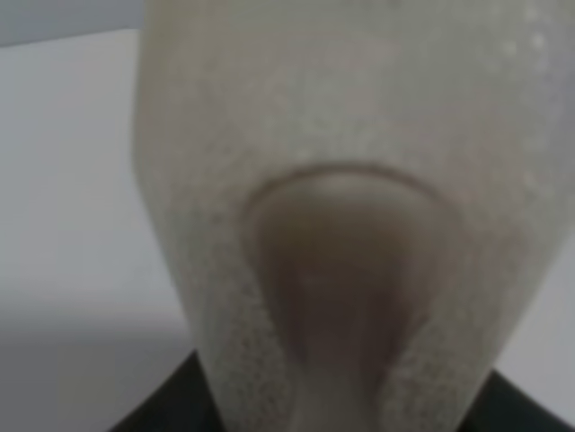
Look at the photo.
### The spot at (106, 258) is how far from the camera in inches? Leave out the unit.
7.3

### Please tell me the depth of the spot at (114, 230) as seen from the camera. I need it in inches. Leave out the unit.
7.7

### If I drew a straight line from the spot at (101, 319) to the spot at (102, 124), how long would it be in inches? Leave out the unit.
3.7

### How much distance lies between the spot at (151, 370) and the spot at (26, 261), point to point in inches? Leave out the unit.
2.4

